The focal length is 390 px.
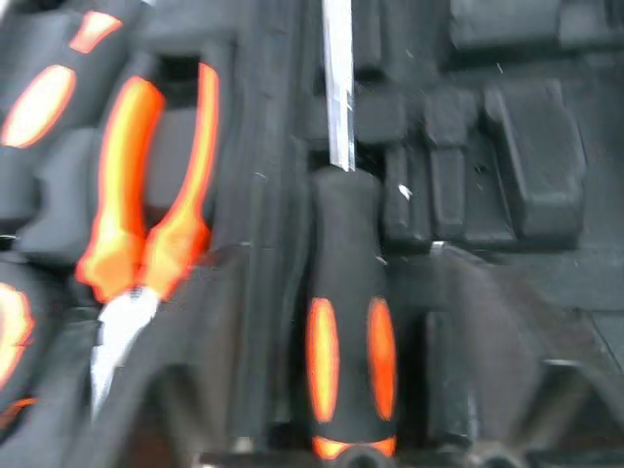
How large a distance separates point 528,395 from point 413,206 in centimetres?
6.3

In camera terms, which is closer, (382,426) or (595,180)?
(382,426)

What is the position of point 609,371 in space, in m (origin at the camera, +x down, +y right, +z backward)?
(0.021, 0.046, -0.059)

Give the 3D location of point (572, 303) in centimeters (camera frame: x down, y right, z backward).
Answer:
(1.9, 7.5, -10.9)

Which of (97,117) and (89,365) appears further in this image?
(97,117)

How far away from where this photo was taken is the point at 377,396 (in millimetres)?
97

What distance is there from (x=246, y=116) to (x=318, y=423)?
9.7 cm

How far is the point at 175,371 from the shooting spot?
62 mm

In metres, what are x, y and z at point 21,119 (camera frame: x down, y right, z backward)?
(-0.046, -0.113, -0.150)

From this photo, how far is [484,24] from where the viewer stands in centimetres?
13.1

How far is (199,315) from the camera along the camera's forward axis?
0.069 m

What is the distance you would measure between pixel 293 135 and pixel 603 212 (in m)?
0.099

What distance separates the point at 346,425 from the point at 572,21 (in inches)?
5.91

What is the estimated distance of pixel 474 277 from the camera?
8.8 cm

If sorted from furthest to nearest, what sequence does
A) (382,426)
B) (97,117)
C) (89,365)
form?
(97,117), (89,365), (382,426)

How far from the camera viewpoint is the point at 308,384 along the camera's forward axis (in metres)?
0.102

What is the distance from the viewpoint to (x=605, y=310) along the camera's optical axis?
0.107 m

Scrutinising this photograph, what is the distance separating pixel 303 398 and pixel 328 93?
0.325ft

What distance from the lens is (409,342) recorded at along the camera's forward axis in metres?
0.111

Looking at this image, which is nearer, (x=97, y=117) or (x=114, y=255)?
(x=114, y=255)

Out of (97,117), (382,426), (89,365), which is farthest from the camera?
(97,117)

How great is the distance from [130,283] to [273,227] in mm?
48

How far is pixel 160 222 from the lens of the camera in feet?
0.438
